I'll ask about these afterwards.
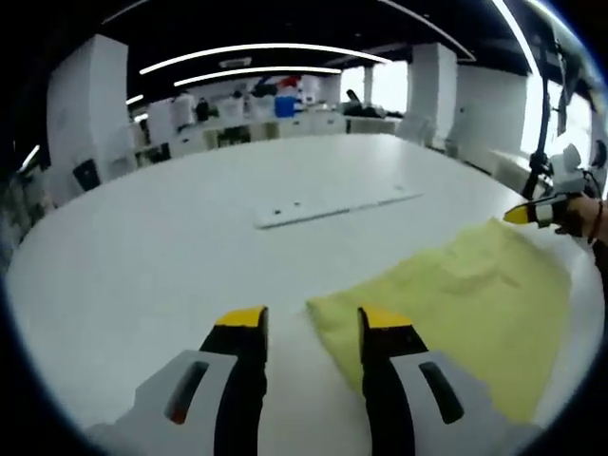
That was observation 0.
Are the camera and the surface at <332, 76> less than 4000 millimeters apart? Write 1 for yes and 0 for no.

0

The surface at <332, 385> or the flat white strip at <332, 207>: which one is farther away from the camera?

The flat white strip at <332, 207>.

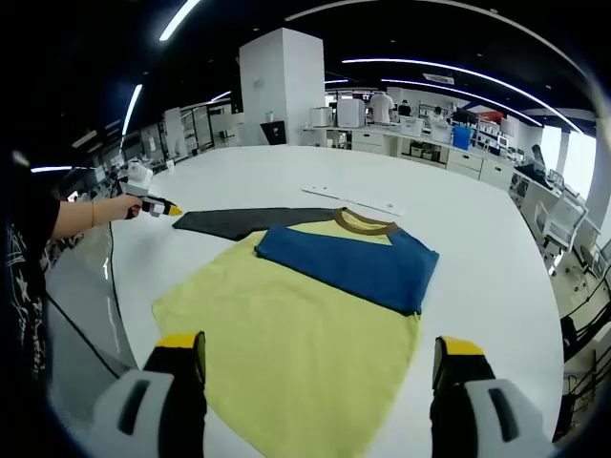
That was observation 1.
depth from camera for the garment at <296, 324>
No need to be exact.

239 millimeters.

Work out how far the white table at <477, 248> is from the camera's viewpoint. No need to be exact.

330 millimeters.

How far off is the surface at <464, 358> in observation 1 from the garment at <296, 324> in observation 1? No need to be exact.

205 millimeters.

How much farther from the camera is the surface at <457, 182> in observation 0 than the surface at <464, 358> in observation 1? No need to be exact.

343 millimeters.

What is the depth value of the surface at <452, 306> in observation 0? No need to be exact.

140 millimeters.

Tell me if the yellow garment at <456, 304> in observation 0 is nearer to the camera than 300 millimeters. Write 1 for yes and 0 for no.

1

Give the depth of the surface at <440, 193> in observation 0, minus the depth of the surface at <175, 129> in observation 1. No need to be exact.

-3758 millimeters.

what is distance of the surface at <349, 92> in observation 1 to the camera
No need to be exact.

4688 millimeters.

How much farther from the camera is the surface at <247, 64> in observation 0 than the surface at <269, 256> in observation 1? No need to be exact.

3261 millimeters.

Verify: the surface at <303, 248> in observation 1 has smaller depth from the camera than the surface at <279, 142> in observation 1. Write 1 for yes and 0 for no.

1

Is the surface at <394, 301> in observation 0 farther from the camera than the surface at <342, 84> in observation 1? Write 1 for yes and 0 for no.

0

